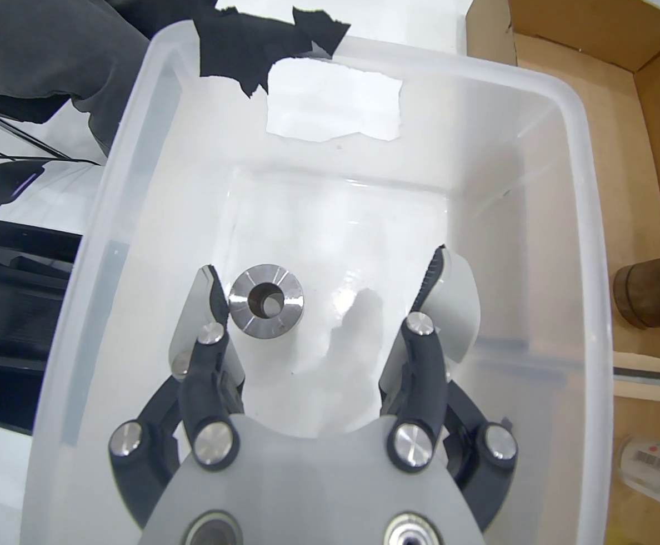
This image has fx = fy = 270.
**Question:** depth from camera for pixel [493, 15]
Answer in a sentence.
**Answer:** Pixel [493, 15] lies at roughly 0.184 meters from the camera.

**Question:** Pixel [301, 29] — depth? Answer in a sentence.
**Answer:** From the viewpoint of this photo, pixel [301, 29] is 0.105 meters away.

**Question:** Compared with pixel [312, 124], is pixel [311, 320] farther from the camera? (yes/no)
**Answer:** yes

